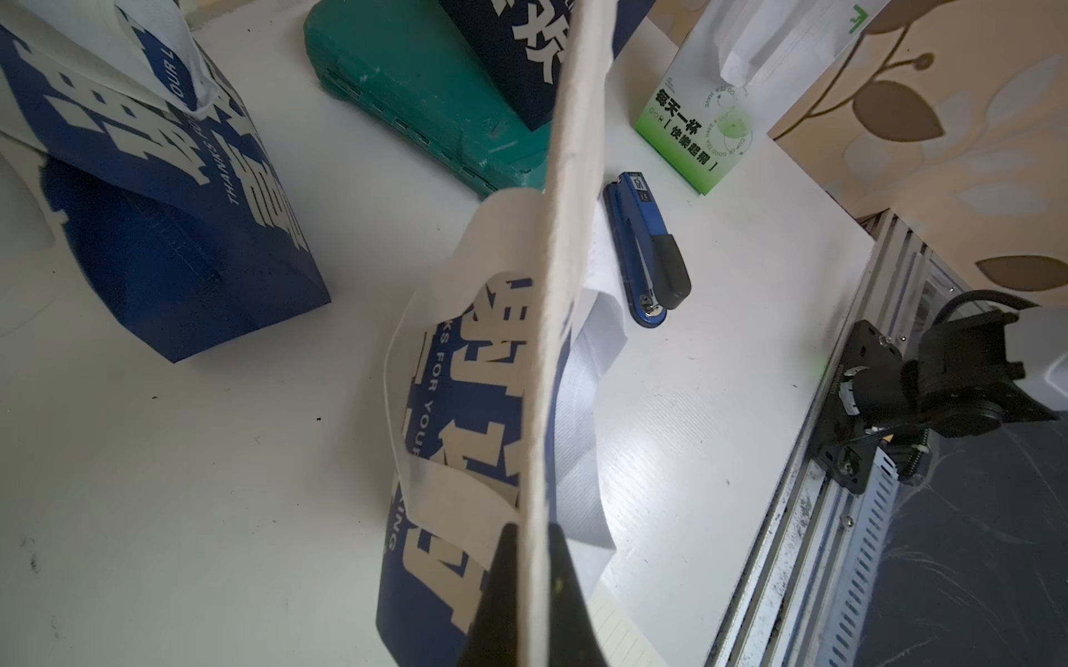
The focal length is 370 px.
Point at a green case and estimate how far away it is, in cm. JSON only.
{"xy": [391, 54], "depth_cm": 32.7}
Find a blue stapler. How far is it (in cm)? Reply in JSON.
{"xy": [651, 258], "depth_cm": 35.7}
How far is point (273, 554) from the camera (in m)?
0.258
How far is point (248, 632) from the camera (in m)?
0.244
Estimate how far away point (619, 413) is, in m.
0.355
